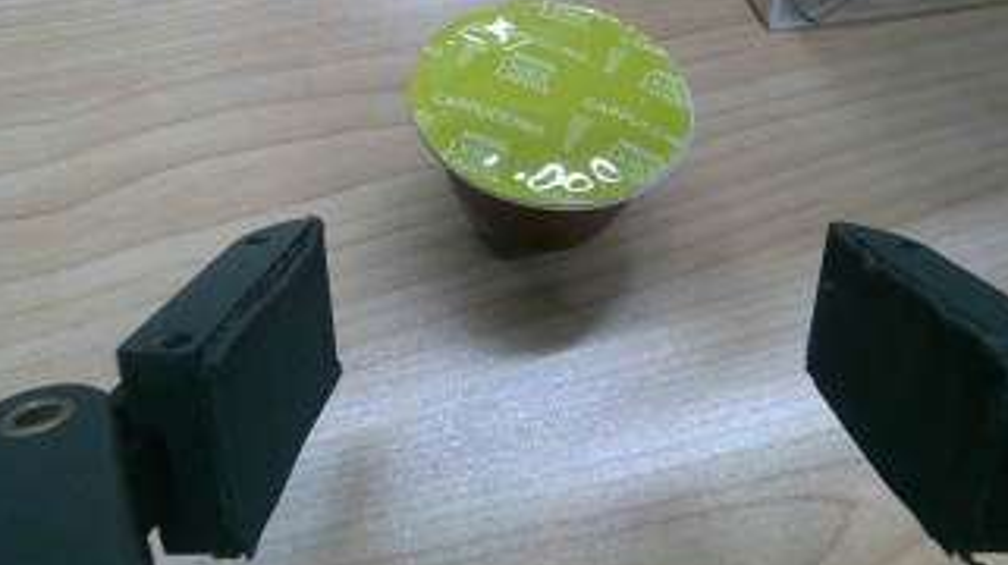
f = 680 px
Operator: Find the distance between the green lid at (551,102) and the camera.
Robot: 127 mm
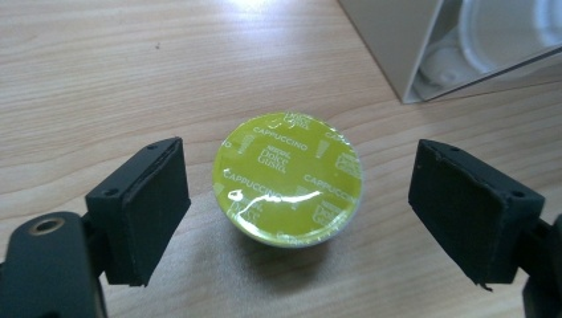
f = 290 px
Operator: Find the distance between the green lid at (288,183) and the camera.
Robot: 100 mm
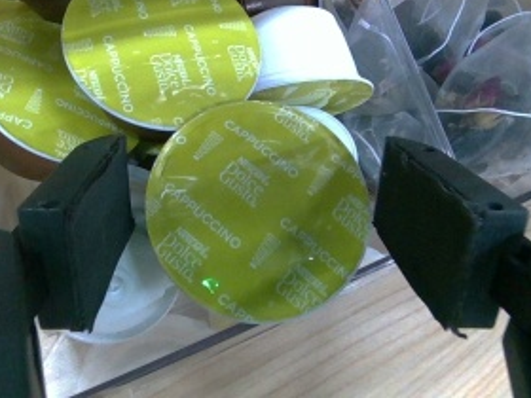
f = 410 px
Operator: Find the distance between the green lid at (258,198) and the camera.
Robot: 97 mm
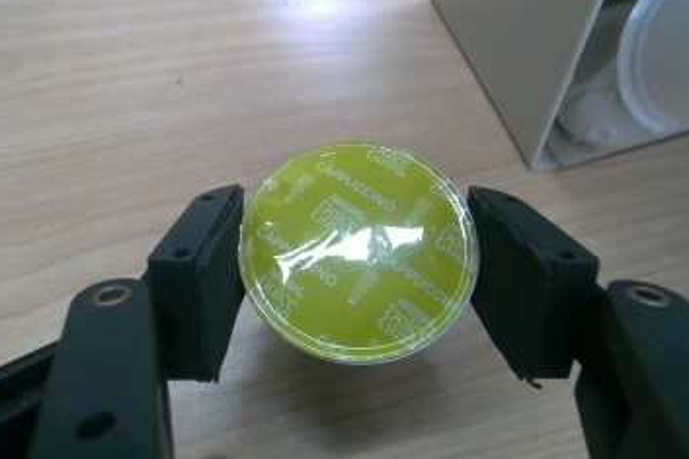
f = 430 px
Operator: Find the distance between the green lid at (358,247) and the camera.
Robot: 87 mm
